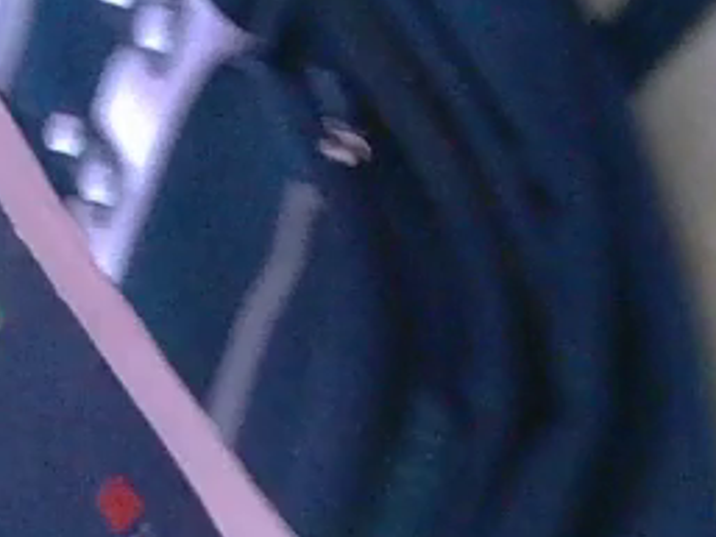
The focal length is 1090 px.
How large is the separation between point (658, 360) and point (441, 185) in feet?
0.196

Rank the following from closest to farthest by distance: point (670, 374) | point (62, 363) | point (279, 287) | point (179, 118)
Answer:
1. point (62, 363)
2. point (670, 374)
3. point (279, 287)
4. point (179, 118)

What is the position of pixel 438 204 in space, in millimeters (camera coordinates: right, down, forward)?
(17, -13, 239)

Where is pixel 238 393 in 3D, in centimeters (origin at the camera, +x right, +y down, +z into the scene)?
(-3.0, 3.2, 27.2)

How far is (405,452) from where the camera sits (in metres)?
0.228

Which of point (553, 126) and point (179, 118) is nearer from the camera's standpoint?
point (553, 126)

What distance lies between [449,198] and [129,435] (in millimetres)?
105

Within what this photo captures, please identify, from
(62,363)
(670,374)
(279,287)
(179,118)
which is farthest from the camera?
(179,118)

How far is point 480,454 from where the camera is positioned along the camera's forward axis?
0.714 ft

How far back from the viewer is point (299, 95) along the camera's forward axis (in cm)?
28.1

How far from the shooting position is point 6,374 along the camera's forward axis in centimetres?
16.6

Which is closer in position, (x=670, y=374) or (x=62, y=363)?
(x=62, y=363)

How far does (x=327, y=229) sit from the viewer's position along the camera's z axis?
0.246 m

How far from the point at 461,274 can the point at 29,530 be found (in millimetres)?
108

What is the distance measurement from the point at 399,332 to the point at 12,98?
0.286 m

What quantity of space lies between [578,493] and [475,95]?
3.68 inches

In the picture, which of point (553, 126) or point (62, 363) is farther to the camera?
point (553, 126)

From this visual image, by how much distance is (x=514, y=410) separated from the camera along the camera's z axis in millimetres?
216

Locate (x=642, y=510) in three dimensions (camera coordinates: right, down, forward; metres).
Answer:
(0.054, 0.046, 0.206)

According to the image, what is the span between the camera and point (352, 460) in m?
0.231

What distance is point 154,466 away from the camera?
0.492ft

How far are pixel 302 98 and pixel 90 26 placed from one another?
0.514 ft

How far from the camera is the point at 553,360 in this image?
21.9cm
